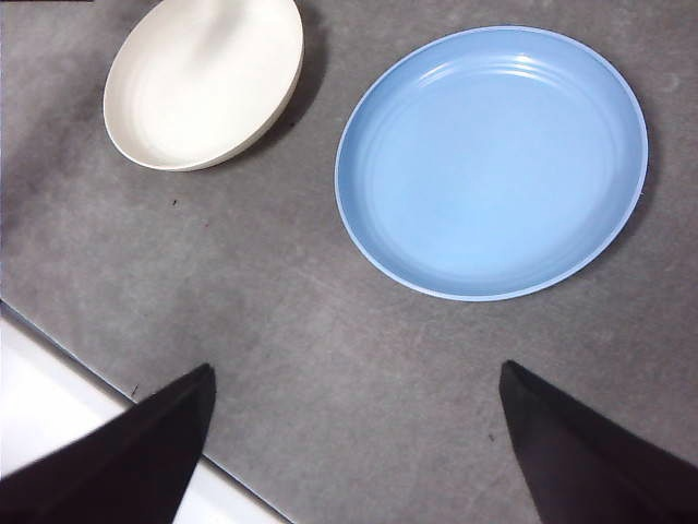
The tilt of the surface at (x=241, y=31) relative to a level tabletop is 7°.
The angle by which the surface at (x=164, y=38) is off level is 34°.
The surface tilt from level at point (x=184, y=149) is 14°.
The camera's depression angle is 64°.
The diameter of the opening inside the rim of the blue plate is 18cm.
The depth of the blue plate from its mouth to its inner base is 2cm.
